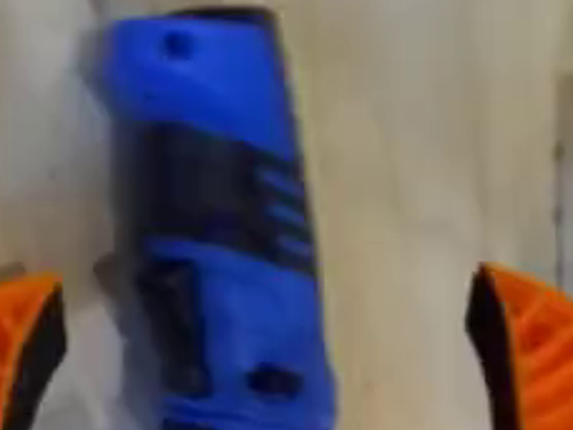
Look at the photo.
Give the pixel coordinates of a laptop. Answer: The camera can't see the laptop from here.
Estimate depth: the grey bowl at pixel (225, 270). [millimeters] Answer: I can't find the grey bowl in this picture.
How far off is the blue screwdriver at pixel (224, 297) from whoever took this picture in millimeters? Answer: 208 mm
